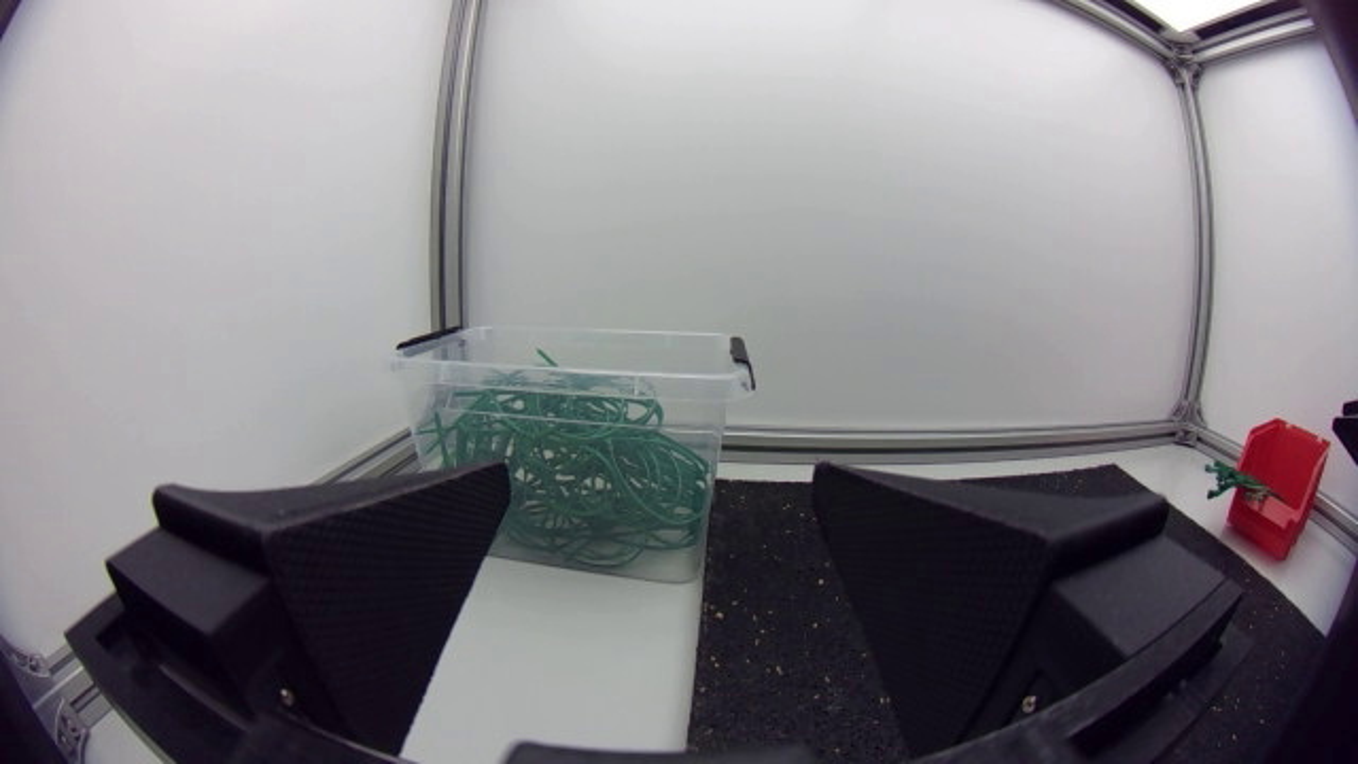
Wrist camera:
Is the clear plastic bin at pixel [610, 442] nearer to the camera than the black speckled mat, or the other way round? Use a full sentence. When the black speckled mat and the clear plastic bin at pixel [610, 442] are compared by distance to the camera, the closer is the black speckled mat.
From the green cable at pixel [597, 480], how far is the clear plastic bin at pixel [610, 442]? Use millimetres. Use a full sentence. As the crow flies, the green cable at pixel [597, 480] to the clear plastic bin at pixel [610, 442] is 35 mm.
